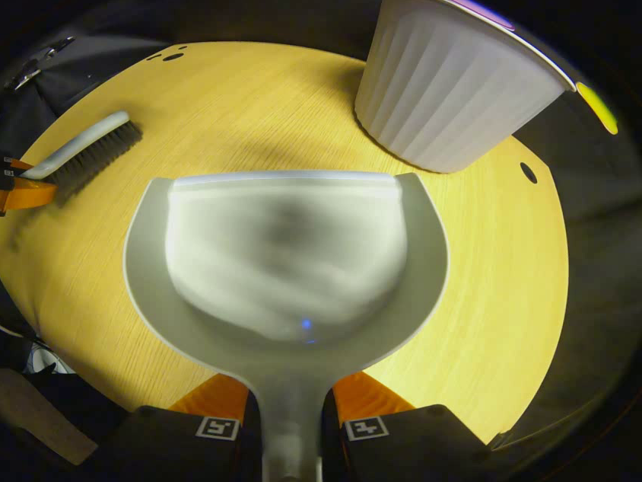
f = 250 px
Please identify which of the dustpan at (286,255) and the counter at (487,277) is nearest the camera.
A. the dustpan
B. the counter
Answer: A
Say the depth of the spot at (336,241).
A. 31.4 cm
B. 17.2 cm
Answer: B
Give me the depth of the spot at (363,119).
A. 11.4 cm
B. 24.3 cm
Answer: B
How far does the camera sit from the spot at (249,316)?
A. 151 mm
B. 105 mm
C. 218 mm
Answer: A
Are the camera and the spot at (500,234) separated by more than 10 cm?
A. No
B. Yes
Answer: B
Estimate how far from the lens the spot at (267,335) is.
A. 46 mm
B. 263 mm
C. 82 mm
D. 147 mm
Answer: D
